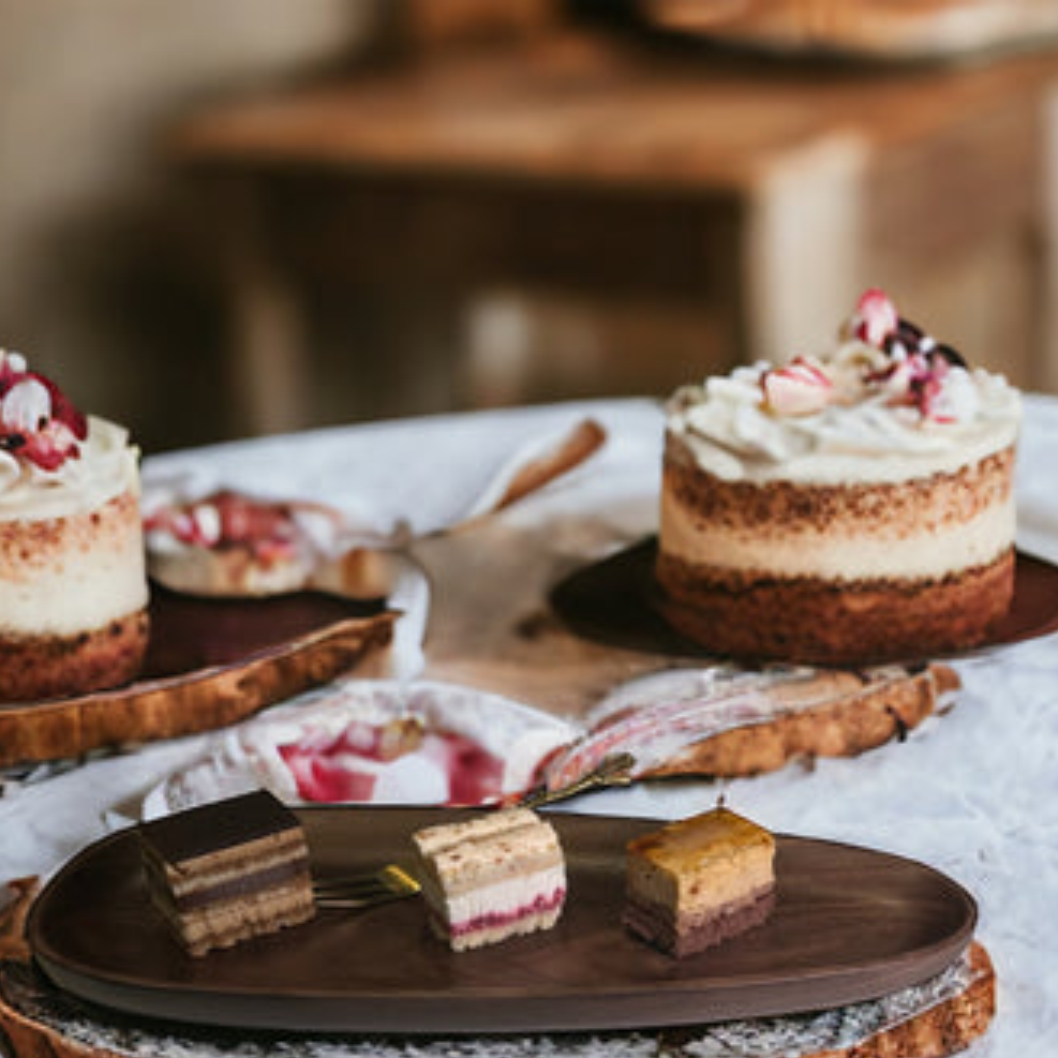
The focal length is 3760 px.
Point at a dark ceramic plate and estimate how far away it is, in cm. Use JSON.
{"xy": [500, 982], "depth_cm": 119.5}
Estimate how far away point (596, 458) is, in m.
1.955
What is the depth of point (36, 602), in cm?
153.6
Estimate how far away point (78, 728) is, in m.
1.536
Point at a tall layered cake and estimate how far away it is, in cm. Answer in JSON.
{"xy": [840, 500], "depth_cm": 156.6}
